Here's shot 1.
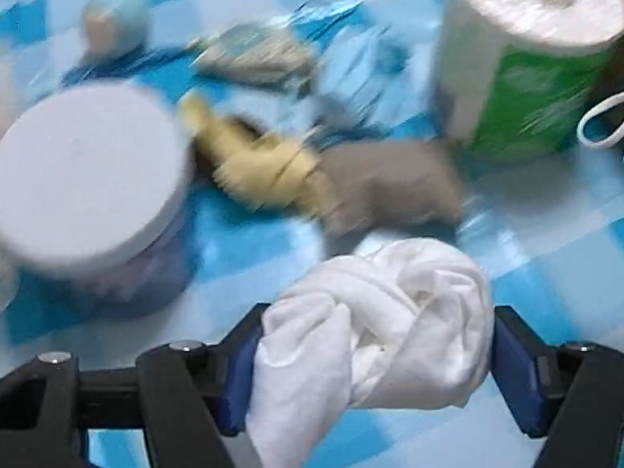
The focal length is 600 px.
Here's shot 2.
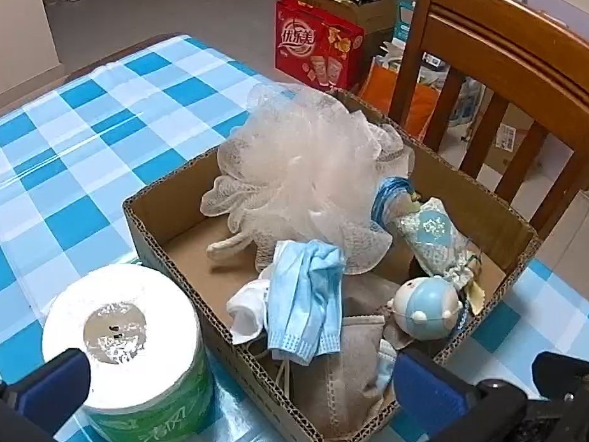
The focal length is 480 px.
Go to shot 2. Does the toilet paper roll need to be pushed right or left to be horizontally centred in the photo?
Right.
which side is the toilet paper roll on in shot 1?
Right.
